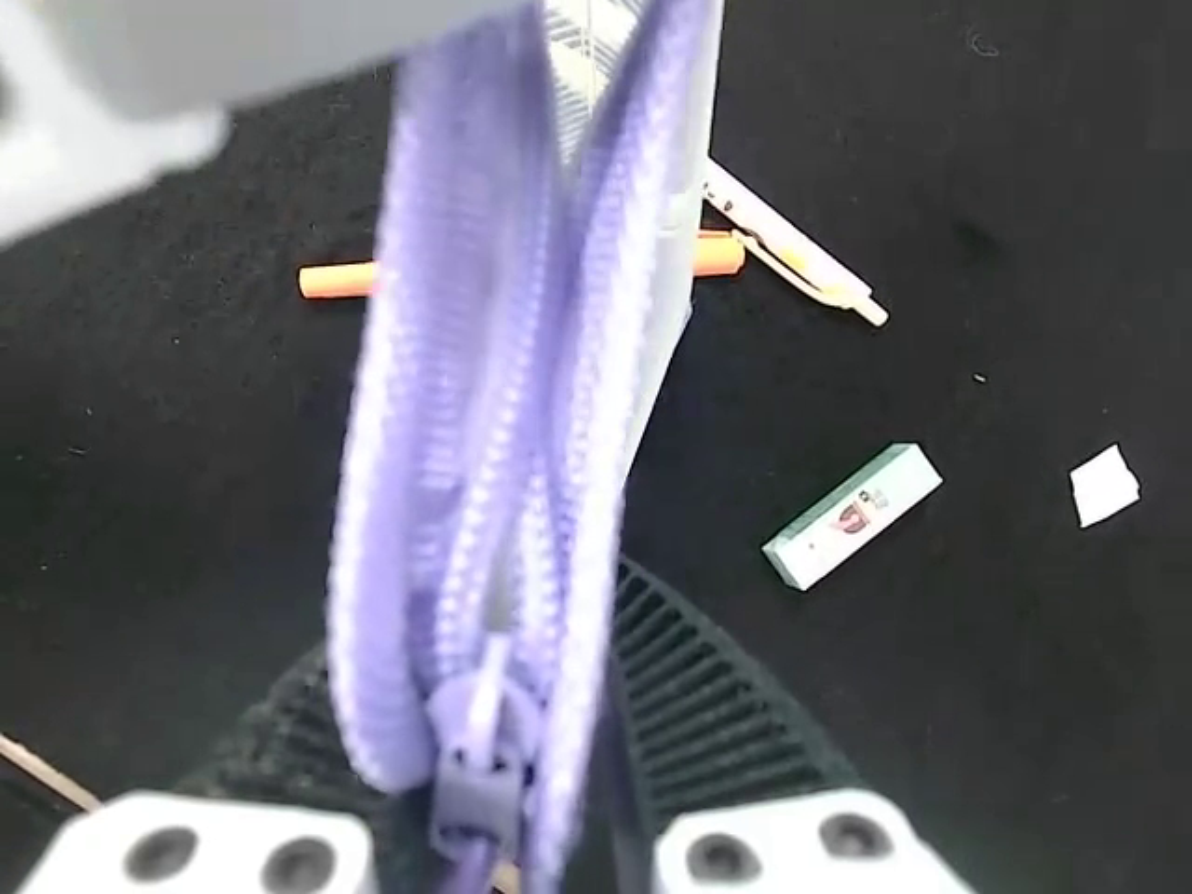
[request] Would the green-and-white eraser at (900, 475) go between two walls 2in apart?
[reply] yes
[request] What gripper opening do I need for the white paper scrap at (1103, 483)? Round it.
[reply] ~2cm
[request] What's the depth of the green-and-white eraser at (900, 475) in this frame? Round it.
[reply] ~28cm
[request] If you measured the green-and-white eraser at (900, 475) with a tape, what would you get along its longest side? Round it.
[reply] ~6cm
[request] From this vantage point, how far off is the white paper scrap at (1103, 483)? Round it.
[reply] ~30cm
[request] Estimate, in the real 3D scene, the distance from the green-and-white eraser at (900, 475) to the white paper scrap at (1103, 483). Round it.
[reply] ~8cm
